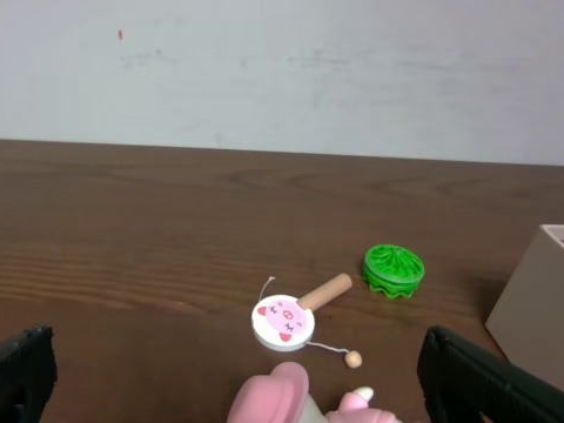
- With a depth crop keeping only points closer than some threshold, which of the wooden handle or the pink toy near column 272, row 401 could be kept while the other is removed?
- the pink toy
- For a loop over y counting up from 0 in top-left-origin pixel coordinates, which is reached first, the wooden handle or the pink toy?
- the wooden handle
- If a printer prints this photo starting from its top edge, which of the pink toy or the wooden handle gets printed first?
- the wooden handle
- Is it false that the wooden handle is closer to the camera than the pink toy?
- yes
